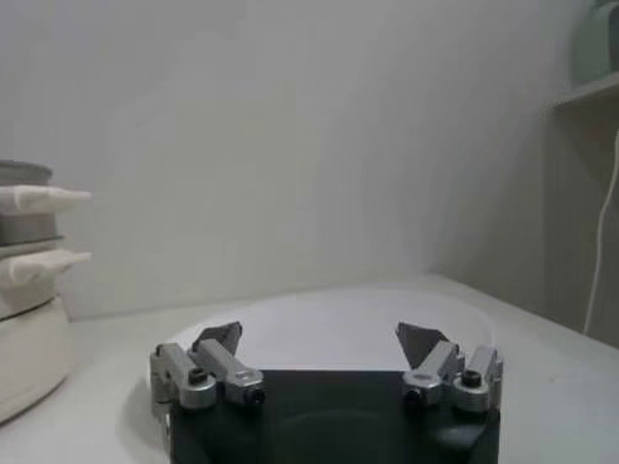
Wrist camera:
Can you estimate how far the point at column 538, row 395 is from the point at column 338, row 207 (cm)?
about 47 centimetres
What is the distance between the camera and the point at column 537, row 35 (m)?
about 0.74 metres
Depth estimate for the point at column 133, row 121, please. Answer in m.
about 0.67 metres
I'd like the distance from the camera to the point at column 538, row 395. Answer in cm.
about 30 centimetres
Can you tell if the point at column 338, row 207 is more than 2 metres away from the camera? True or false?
false
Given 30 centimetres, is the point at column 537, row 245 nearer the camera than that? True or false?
false
